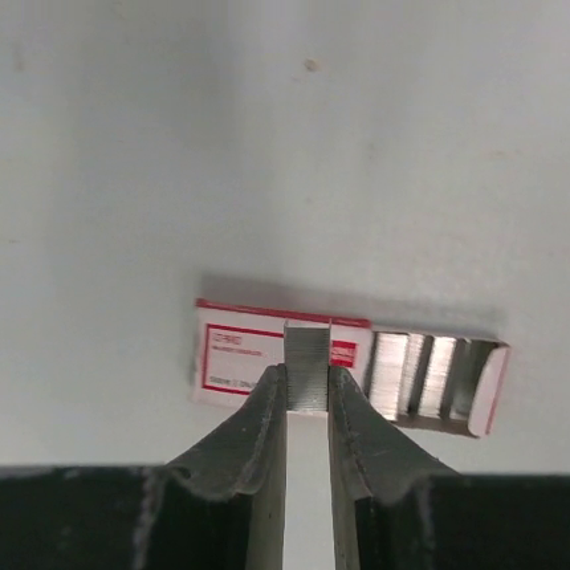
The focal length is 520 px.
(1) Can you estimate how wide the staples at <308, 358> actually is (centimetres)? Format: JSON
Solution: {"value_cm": 1.1}
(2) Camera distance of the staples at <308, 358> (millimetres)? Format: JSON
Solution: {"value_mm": 144}
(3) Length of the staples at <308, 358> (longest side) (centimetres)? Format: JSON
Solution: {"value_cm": 2.5}
